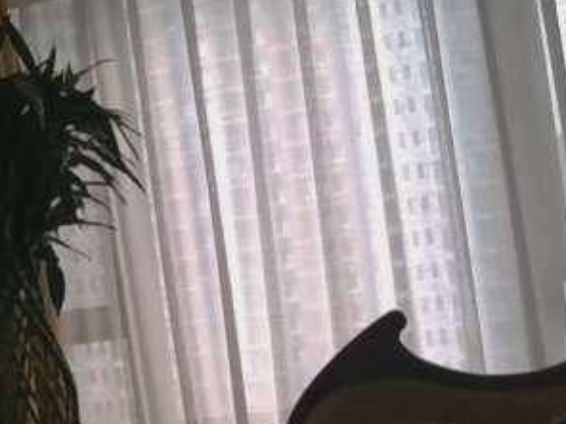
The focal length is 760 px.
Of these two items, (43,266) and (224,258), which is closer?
(43,266)

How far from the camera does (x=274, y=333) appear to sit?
94.56 inches

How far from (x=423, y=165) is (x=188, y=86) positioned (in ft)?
2.65

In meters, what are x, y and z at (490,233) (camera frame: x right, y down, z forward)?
(0.636, 0.071, 2.339)

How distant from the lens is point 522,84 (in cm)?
237.0

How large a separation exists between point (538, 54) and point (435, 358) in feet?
3.23

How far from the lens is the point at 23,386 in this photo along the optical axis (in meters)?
1.84

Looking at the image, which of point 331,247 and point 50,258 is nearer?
point 50,258

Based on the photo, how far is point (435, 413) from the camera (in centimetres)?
167.6

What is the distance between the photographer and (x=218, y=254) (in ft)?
8.04

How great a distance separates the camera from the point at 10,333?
1.78m

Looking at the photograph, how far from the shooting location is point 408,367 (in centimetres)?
176.5

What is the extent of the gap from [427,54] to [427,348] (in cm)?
92.0

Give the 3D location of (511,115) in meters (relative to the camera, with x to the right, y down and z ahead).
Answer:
(0.700, -0.292, 2.367)

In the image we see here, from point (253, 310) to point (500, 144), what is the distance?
3.045 feet

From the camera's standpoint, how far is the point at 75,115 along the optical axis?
1.83 metres

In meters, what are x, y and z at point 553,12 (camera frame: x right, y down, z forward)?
(0.824, -0.605, 2.378)

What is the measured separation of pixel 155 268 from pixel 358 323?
2.267 ft

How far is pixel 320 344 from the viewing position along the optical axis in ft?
7.78

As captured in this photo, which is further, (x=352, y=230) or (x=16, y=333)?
(x=352, y=230)

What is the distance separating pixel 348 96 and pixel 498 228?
623mm
